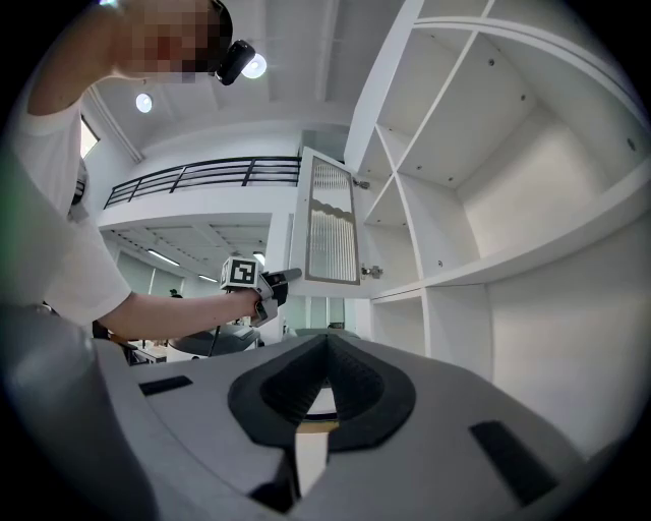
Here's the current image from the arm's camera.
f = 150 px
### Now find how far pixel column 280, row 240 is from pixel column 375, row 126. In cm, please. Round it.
145 cm

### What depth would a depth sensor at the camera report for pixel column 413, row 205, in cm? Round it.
34 cm

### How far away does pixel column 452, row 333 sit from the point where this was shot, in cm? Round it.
25 cm

